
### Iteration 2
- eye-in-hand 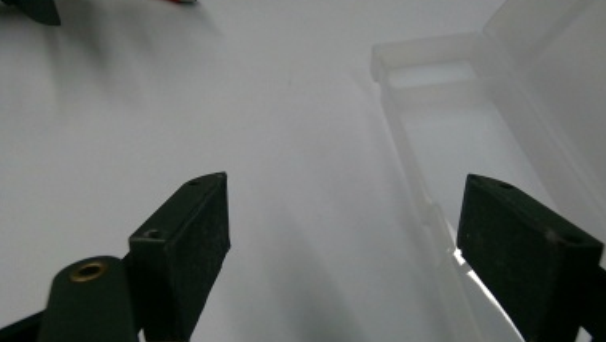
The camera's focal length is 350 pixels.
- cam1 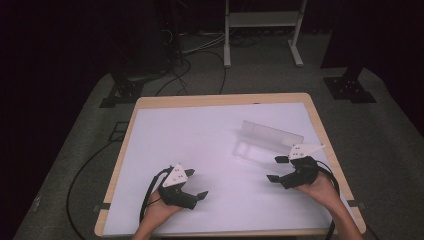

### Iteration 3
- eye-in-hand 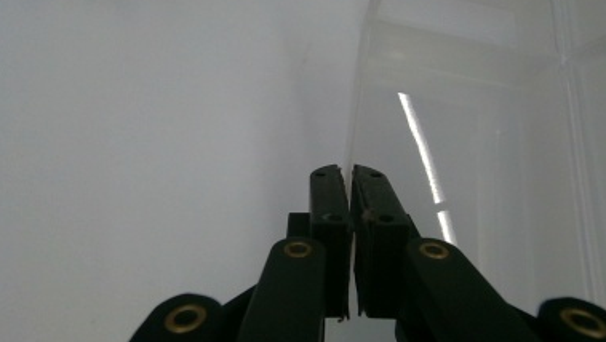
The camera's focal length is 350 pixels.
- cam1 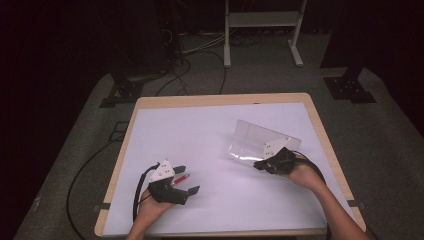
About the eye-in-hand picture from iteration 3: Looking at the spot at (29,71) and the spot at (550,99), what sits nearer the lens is the spot at (29,71).
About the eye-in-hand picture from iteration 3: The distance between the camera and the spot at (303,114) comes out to 16.5 cm.
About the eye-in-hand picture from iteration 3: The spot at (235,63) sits 17.1 cm from the camera.
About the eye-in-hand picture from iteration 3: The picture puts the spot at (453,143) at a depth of 17.1 cm.
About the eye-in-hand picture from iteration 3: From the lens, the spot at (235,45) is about 17.5 cm away.
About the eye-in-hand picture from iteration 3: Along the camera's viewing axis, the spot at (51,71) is 15.8 cm out.
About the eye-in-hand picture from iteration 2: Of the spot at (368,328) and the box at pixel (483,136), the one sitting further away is the box at pixel (483,136).
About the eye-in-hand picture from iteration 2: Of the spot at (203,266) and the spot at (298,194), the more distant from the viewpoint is the spot at (298,194).
